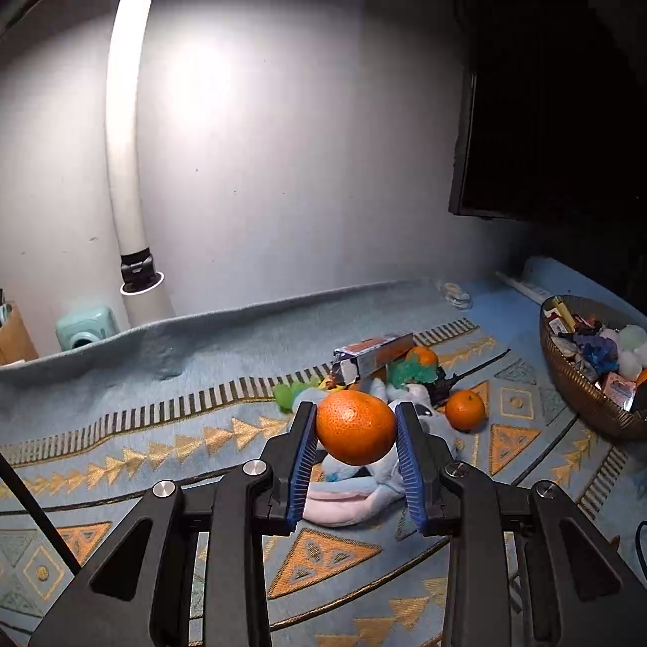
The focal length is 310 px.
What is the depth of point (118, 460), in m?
0.191
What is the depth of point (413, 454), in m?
0.084
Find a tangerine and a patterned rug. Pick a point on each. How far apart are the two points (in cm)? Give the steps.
Tangerine: at (356, 425), depth ≈ 10.4 cm
Patterned rug: at (173, 398), depth ≈ 25.1 cm
Difference in the image plane ≈ 17.6 cm
Depth difference = 25.1 - 10.4 = 14.7 cm
Distance = sqrt(difference in the image plane^2 + depth difference^2) = sqrt(17.6^2 + 14.7^2) = 22.9 cm
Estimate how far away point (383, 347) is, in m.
0.273
